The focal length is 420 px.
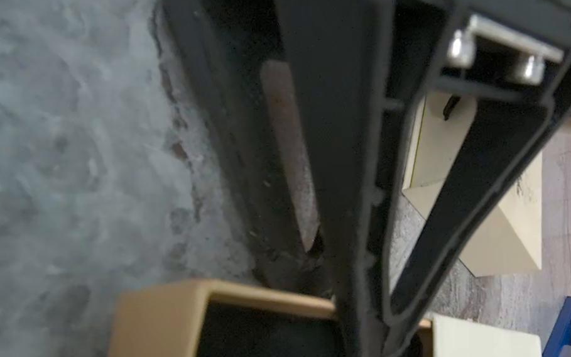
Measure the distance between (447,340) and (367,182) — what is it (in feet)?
0.212

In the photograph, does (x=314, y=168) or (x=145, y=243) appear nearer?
(x=314, y=168)

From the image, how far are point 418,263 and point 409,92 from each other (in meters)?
0.045

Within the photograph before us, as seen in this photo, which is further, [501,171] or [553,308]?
[553,308]

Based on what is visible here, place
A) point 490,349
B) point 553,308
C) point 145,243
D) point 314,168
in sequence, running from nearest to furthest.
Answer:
1. point 314,168
2. point 145,243
3. point 490,349
4. point 553,308

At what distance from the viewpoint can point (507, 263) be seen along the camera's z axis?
0.187m

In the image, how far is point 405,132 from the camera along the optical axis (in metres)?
0.063

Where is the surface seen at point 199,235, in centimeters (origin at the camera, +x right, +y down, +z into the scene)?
(-1.9, 1.3, 10.8)

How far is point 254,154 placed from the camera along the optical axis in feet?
0.320

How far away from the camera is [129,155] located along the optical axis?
10.2 centimetres

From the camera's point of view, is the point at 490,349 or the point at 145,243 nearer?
the point at 145,243

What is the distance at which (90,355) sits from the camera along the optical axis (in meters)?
0.087

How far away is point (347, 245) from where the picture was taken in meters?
0.074

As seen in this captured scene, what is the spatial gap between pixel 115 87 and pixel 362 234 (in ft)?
0.207

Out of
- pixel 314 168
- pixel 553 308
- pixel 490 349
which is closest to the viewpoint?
pixel 314 168

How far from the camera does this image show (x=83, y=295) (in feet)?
0.292

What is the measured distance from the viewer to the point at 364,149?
0.204 ft

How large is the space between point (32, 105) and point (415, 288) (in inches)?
3.18

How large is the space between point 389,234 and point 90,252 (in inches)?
2.28

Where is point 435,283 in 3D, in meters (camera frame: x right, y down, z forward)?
(0.034, 0.023, 0.091)

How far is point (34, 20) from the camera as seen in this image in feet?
0.318

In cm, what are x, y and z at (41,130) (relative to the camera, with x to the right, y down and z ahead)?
(-4.3, -0.7, 9.2)

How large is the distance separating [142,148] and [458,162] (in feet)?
0.234
